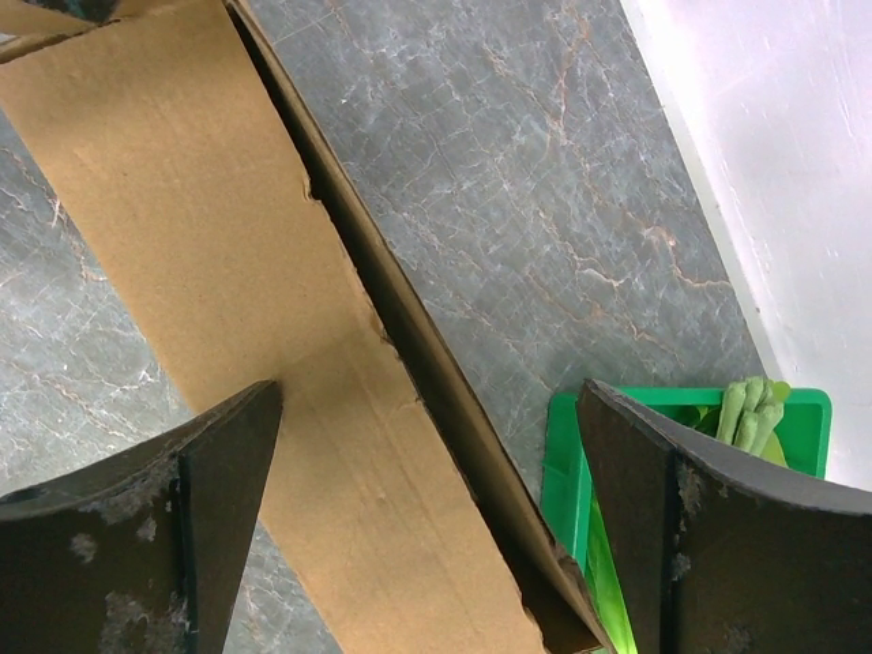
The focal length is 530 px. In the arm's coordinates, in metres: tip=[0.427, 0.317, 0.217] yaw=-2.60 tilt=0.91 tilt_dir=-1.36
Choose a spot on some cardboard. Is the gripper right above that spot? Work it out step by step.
Cardboard: at (156, 123)
Spot straight below the gripper: (415, 389)
Error right in the image: about -0.067 m
Error up in the image: about 0.072 m
Image right, in the arm's axes = (cos(yaw), sin(yaw)) = (cos(-2.60), sin(-2.60)) = (-0.857, -0.516)
Image up, in the arm's axes = (-sin(yaw), cos(yaw)) = (0.516, -0.857)
Move = error right * image right + error up * image up = -0.067 * (-0.857, -0.516) + 0.072 * (0.516, -0.857) = (0.095, -0.027) m
Target = tip + move = (0.427, 0.317) + (0.095, -0.027) = (0.522, 0.290) m
Distance to move = sqrt(0.095^2 + (-0.027)^2) = 0.099 m
Lined up (within 0.02 m)? 0.099 >= 0.02, so no
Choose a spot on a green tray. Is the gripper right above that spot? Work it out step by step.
Green tray: at (804, 428)
Spot straight below the gripper: (415, 389)
Error right in the image: about 0.392 m
Error up in the image: about -0.080 m
Image right, in the arm's axes = (cos(yaw), sin(yaw)) = (cos(-2.60), sin(-2.60)) = (-0.857, -0.516)
Image up, in the arm's axes = (-sin(yaw), cos(yaw)) = (0.516, -0.857)
Move = error right * image right + error up * image up = 0.392 * (-0.857, -0.516) + (-0.080) * (0.516, -0.857) = (-0.377, -0.134) m
Target = tip + move = (0.427, 0.317) + (-0.377, -0.134) = (0.050, 0.183) m
Distance to move = sqrt((-0.377)^2 + (-0.134)^2) = 0.400 m
Lined up (within 0.02 m)? 0.400 >= 0.02, so no
